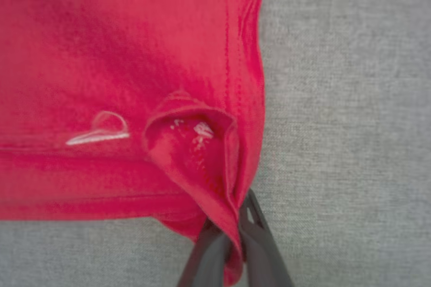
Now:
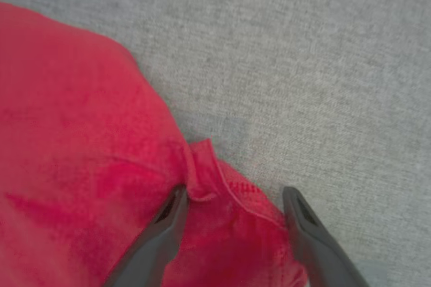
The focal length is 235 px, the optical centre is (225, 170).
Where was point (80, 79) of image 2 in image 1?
out of view
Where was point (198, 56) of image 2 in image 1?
out of view
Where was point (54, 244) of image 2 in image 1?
[44, 28]
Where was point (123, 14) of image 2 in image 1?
out of view
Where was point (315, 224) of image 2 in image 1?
on the gripper
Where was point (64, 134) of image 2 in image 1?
out of view
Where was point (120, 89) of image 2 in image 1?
out of view
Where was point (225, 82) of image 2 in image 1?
out of view
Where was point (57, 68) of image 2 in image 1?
out of view
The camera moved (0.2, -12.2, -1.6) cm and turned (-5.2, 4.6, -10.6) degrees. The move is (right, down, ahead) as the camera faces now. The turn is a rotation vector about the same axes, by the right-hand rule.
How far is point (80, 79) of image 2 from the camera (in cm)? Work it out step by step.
Same point in image 1: out of view, so can't triangulate
Estimated depth ≈ 9.0 cm
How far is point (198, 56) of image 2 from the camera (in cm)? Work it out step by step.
Same point in image 1: out of view, so can't triangulate
Estimated depth ≈ 10.0 cm
